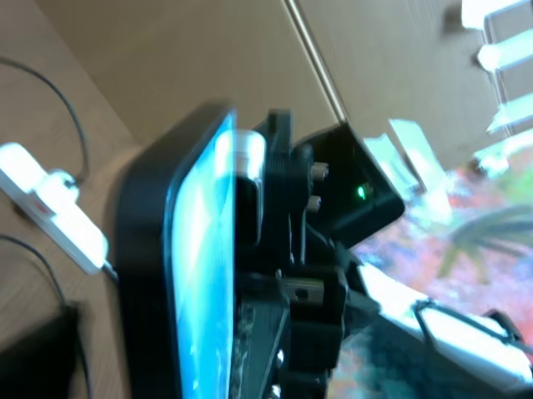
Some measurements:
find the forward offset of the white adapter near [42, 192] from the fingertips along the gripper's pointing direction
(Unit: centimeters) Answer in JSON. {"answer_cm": 33.3}
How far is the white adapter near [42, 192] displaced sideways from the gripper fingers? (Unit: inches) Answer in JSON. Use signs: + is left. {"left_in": 9.0}
